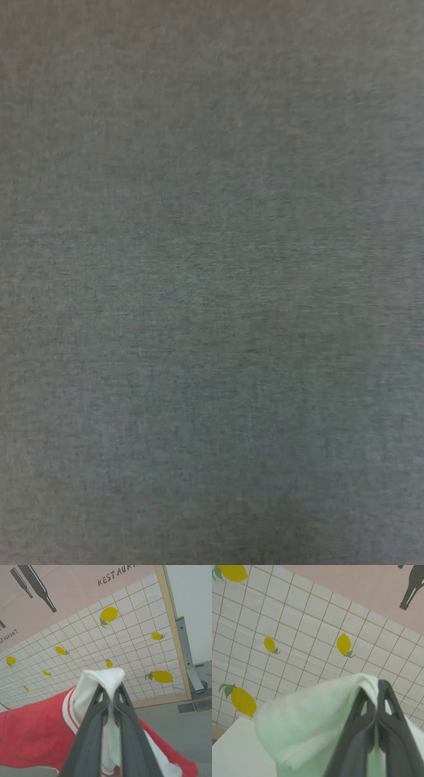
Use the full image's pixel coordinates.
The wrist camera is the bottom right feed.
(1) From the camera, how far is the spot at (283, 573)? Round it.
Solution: roughly 56 cm
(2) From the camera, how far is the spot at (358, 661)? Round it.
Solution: roughly 60 cm
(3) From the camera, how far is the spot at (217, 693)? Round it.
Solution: roughly 75 cm
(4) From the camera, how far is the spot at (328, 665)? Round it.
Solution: roughly 63 cm
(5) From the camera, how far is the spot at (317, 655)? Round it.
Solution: roughly 62 cm
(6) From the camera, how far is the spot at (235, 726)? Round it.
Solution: roughly 74 cm
